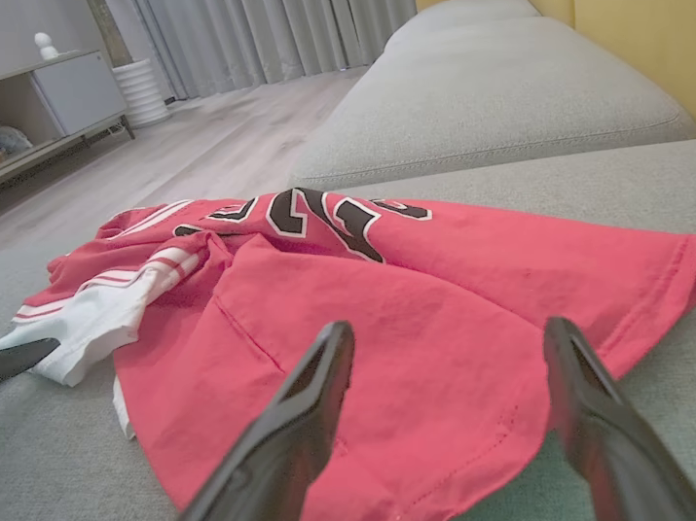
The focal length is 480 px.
Question: The spot at 155,128 to the spot at 319,504, how far?
[a] 2103 millimeters [b] 3457 millimeters
Answer: [b] 3457 millimeters

Question: The spot at 112,496 to the spot at 167,363, how far?
[a] 61 millimeters [b] 15 millimeters [c] 8 millimeters [d] 30 millimeters
Answer: [a] 61 millimeters

Question: The spot at 297,398 to the spot at 101,87, how far?
[a] 1773 millimeters [b] 960 millimeters [c] 3274 millimeters [d] 520 millimeters
Answer: [c] 3274 millimeters

Question: Depth reading at the spot at 112,496?
[a] 146 millimeters [b] 211 millimeters
Answer: [b] 211 millimeters

Question: The spot at 167,363: less than 470 millimeters from camera?
[a] No [b] Yes
Answer: [b] Yes

Question: the spot at 509,364 or the spot at 297,398 nearer to camera
[a] the spot at 297,398 [b] the spot at 509,364
Answer: [a] the spot at 297,398

Question: Which is closest to the camera between the spot at 101,87 and the spot at 319,504?
[a] the spot at 319,504 [b] the spot at 101,87
Answer: [a] the spot at 319,504

